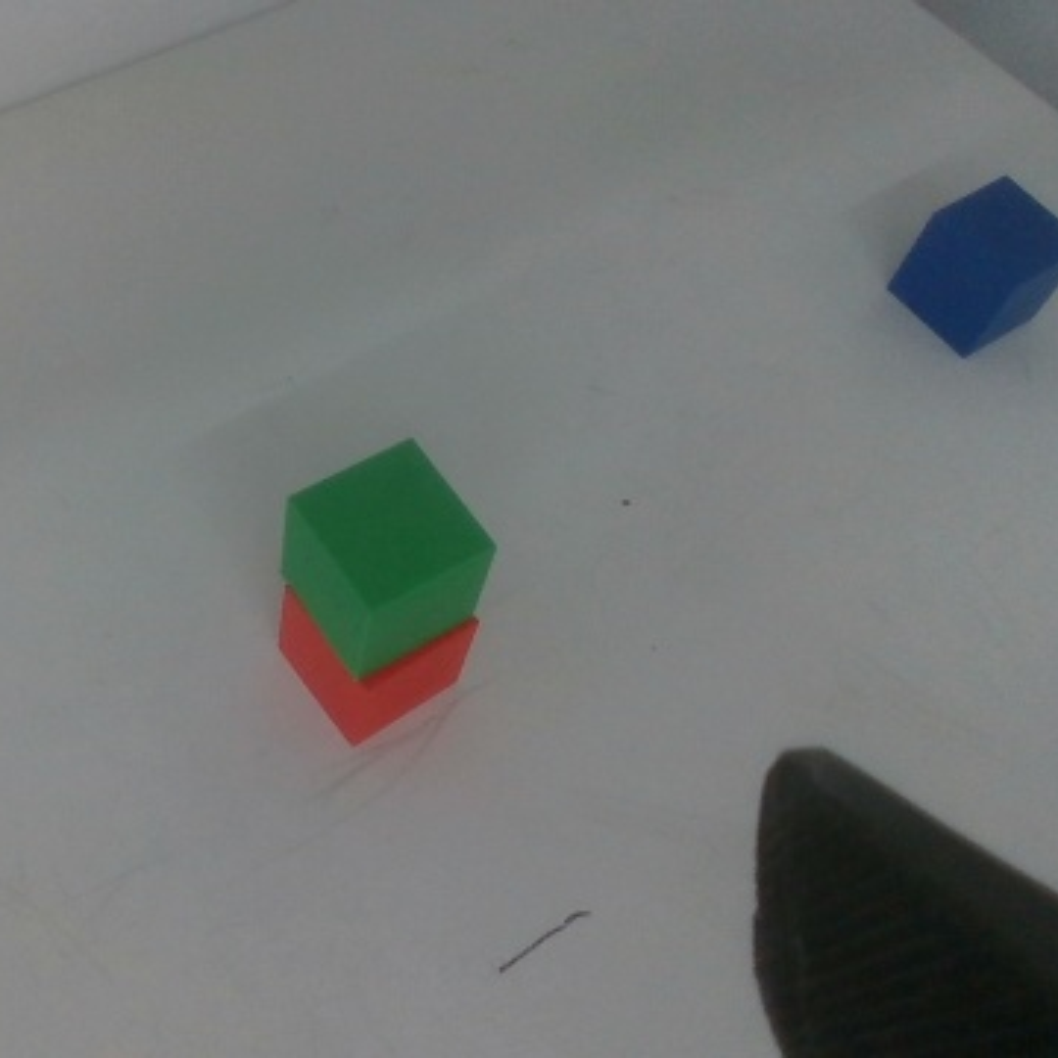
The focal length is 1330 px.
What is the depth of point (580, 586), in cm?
54.2
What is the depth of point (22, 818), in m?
0.480
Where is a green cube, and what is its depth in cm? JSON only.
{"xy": [389, 548], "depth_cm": 41.9}
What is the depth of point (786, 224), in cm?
65.7
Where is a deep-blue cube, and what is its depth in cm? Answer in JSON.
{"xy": [997, 251], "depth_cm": 57.9}
